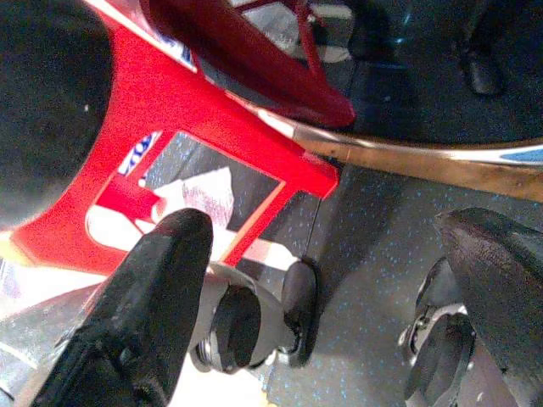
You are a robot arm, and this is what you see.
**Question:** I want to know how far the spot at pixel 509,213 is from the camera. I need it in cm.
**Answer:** 54.7

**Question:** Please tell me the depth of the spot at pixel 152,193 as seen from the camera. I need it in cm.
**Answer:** 87.9

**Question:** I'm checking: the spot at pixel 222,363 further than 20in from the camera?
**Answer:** Nope

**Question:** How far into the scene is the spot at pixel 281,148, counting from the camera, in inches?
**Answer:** 20.6

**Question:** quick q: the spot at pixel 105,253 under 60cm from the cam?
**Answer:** Yep

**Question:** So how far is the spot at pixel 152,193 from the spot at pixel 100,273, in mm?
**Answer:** 470

